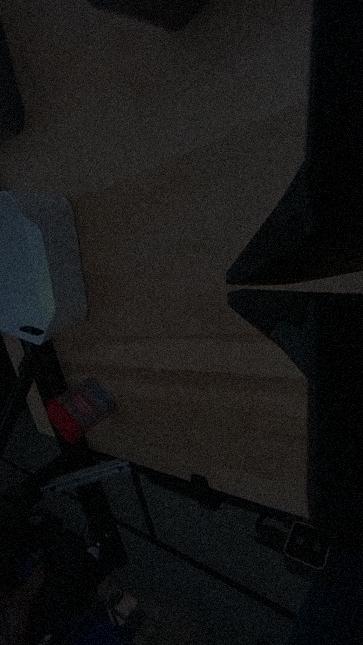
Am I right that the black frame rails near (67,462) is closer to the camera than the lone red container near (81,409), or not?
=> No
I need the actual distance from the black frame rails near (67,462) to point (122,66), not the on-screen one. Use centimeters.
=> 60.8
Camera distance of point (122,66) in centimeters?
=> 32.3
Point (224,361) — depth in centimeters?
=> 37.1
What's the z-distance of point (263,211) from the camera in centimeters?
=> 29.0
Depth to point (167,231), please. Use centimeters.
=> 35.8
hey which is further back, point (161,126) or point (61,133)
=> point (61,133)
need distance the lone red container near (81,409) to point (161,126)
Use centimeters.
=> 38.9
